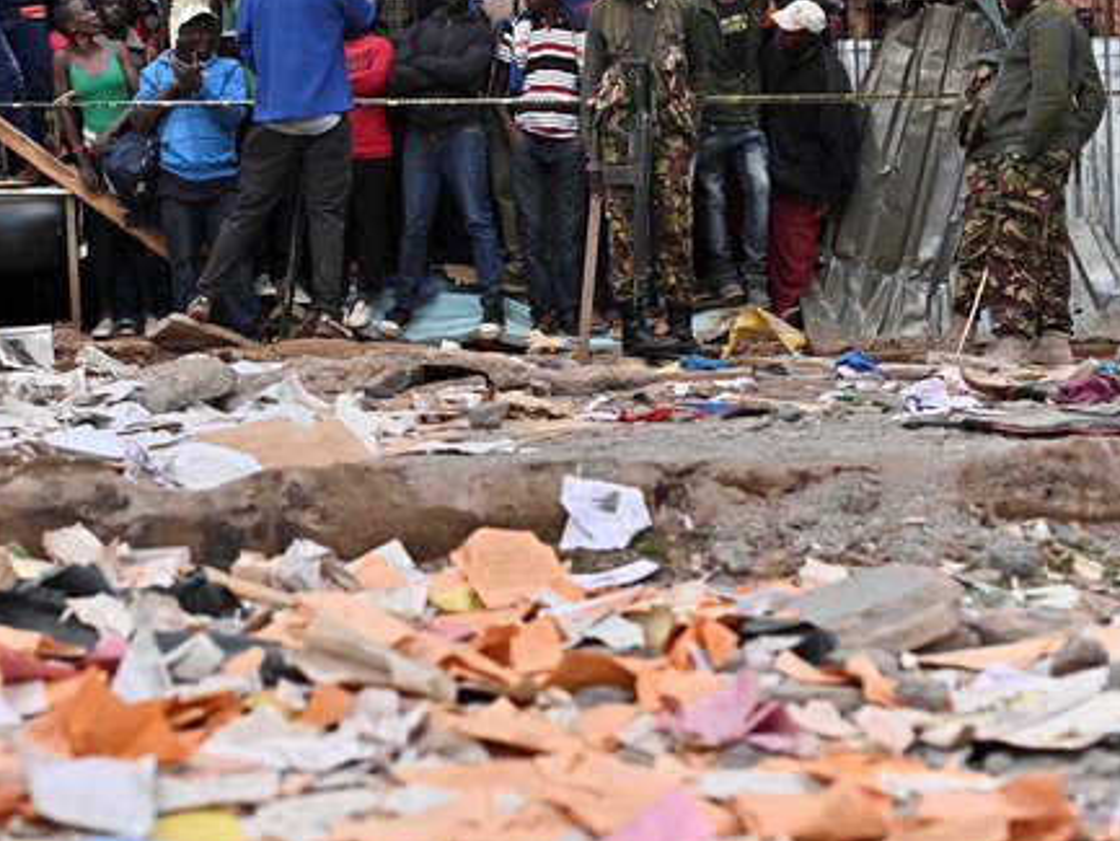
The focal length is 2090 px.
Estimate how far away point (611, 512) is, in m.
5.77
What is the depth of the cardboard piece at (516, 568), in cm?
541.0
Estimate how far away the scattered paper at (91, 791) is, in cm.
365.0
